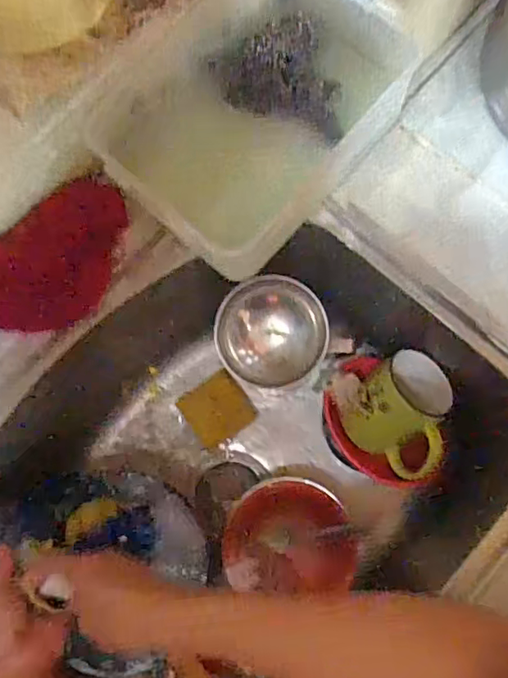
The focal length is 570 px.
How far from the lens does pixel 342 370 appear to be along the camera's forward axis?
0.609 m

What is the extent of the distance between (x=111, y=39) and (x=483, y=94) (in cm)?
35.6

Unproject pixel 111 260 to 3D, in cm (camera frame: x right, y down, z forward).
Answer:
(-13.6, -7.5, 54.8)

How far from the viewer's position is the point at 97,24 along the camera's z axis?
18.20 inches

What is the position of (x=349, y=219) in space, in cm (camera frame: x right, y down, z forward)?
(9.1, -11.4, 54.6)

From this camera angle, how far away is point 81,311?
555 mm

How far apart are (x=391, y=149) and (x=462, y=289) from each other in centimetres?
15.4

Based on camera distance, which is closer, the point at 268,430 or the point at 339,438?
the point at 339,438

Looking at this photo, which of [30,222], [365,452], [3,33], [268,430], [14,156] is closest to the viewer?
[3,33]

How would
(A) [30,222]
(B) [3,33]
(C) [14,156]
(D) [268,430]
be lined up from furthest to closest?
(D) [268,430]
(A) [30,222]
(C) [14,156]
(B) [3,33]

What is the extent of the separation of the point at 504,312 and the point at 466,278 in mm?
45

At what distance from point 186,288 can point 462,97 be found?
376mm

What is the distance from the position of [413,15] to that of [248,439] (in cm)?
49.5

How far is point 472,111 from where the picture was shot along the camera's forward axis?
22.41 inches

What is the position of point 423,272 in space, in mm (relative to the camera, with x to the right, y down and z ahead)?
(158, -62, 536)

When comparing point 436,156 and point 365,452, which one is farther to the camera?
point 365,452

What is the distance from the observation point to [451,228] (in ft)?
1.768

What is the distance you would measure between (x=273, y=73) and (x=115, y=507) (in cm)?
47.0

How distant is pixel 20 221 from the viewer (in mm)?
507

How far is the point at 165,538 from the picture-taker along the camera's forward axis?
0.612m

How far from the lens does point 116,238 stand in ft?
1.783

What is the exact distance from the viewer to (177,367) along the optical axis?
0.731 m

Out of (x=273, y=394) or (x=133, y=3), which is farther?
(x=273, y=394)
